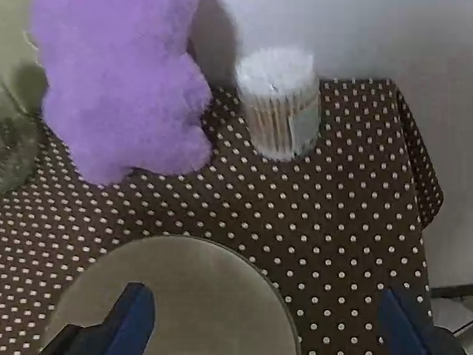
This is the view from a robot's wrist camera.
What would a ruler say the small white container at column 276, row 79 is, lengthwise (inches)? 3.2 inches
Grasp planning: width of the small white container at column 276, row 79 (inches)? 2.1 inches
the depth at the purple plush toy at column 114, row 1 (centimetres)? 20.9 centimetres
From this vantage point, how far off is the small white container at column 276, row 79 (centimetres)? 24.0 centimetres
